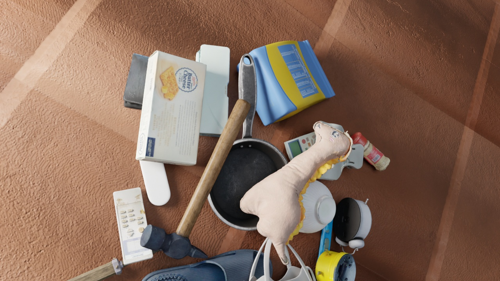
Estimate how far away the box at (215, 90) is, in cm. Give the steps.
Opposite edges: (212, 45), (212, 136)
Real span: about 19.6 cm
Span in the image = 136 - 45 = 91 px
Focal length: about 360 px
Distance = focal length * real span / span in the image = 360 * 19.6 / 91 = 77.5 cm
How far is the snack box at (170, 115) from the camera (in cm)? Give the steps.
Opposite edges: (178, 56), (165, 163)
Real span: about 21.1 cm
Span in the image = sqrt((178 - 165)^2 + (163 - 56)^2) = 108 px
Distance = focal length * real span / span in the image = 360 * 21.1 / 108 = 70.3 cm
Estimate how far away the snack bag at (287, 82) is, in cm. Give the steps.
Opposite edges: (256, 111), (326, 77)
Real span: about 17.9 cm
Span in the image = sqrt((326 - 256)^2 + (111 - 77)^2) = 78 px
Distance = focal length * real span / span in the image = 360 * 17.9 / 78 = 82.6 cm
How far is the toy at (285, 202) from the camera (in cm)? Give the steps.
Opposite edges: (346, 132), (277, 254)
Real span: about 27.7 cm
Span in the image = sqrt((346 - 277)^2 + (254 - 132)^2) = 140 px
Distance = focal length * real span / span in the image = 360 * 27.7 / 140 = 71.2 cm
